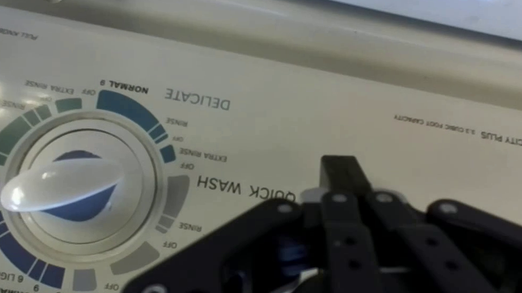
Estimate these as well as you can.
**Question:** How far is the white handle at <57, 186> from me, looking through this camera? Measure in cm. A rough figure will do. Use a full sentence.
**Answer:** In camera coordinates, the white handle at <57, 186> has a depth of 15 cm.

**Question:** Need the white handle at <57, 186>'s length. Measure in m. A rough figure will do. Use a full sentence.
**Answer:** The physical length of the white handle at <57, 186> comes to roughly 0.05 m.

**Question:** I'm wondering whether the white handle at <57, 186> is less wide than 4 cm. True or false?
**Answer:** True.

